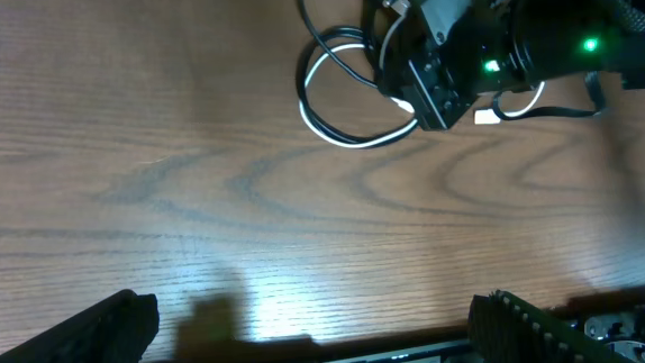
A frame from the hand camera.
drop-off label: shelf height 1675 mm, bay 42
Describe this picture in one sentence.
A wrist or gripper camera looks down on a wood-grain surface, with black gripper fingers at the bottom corners and, at the top, a black mechanical device with green lights beside looped black and white cables.
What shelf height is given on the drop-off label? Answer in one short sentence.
The shelf height is 1675 mm.
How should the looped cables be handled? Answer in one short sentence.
Lift them gently without pulling hard or bending them sharply, since they may be attached to the device.
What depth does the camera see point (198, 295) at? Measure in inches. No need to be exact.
13in
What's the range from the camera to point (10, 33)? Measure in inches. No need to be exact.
12in
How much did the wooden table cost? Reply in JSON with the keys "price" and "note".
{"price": null, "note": "The photo can't show what the table cost."}
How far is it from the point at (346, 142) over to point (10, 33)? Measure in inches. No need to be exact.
12in
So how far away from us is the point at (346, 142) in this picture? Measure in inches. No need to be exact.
14in
